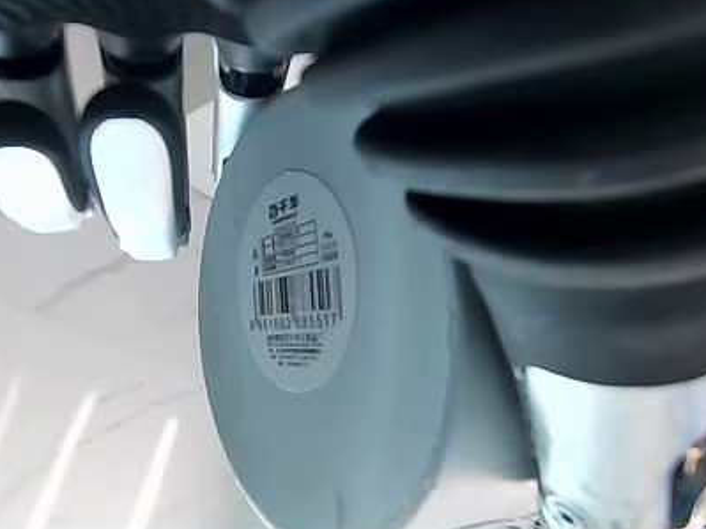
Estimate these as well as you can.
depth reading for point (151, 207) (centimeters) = 11.6
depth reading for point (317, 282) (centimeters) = 9.8
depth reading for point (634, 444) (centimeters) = 7.5
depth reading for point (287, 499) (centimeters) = 10.9
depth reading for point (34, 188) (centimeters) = 10.6
